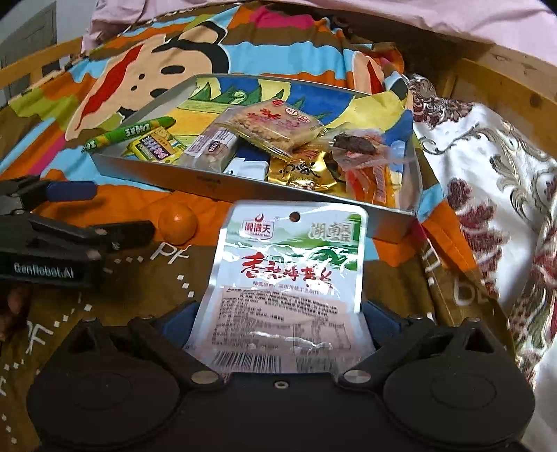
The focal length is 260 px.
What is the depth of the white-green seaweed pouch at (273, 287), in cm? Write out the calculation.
Physical size ≈ 8.5 cm
Edges: (208, 286), (362, 289)
Apparent size = √((362 - 208)² + (289 - 286)²) = 154 px
Depth = focal length · physical size / apparent size = 260 · 8.5 / 154 = 14.4 cm
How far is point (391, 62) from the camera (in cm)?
43.2
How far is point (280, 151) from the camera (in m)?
0.233
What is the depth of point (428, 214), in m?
0.180
